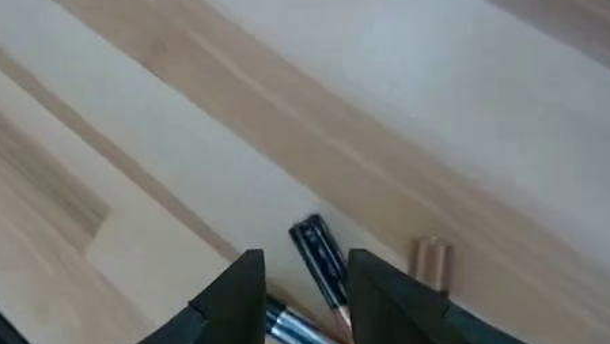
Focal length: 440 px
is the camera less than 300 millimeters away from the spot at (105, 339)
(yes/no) yes
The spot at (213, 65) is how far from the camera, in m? It's 0.187 meters away.
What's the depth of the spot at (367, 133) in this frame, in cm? About 17.3 centimeters.
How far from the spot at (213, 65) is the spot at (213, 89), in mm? 10 millimeters or so.
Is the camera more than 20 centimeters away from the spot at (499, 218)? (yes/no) no
